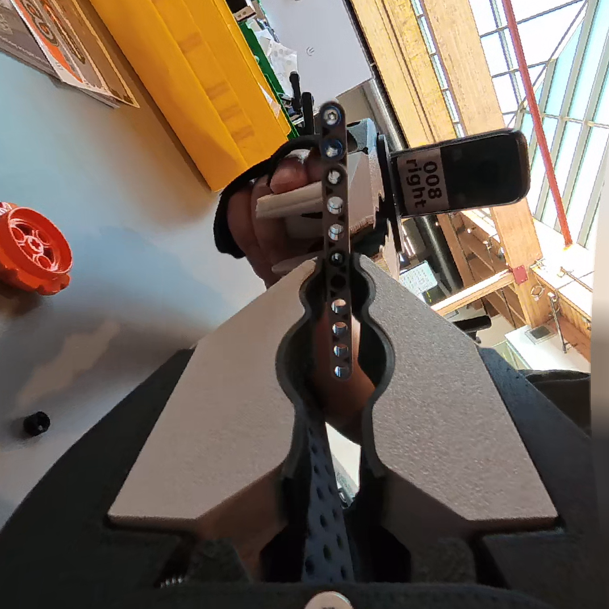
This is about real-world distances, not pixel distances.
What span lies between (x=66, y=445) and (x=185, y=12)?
1.366 feet

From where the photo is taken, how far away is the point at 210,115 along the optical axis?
47.9 centimetres

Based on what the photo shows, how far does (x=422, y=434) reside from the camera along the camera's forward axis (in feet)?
0.25

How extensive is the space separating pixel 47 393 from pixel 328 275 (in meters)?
0.12

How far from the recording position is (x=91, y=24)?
0.42 m

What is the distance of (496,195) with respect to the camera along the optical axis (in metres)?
0.28

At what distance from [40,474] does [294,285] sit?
0.370 feet

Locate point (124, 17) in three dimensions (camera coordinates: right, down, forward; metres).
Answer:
(-0.163, -0.268, 0.443)

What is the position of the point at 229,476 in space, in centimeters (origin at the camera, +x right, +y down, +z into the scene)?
(-1.1, 2.6, 7.1)

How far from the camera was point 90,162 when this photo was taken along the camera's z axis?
0.30 meters

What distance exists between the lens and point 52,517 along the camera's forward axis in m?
0.07

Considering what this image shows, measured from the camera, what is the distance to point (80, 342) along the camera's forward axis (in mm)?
209

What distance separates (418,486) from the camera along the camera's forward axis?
6.7 cm

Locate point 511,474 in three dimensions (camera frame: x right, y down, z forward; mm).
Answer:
(32, 26, 67)

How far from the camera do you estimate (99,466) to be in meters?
0.07
